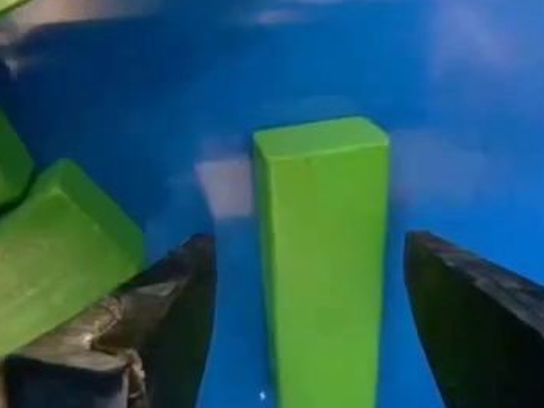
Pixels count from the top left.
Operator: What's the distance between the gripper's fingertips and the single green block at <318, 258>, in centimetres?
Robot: 0.7 cm.
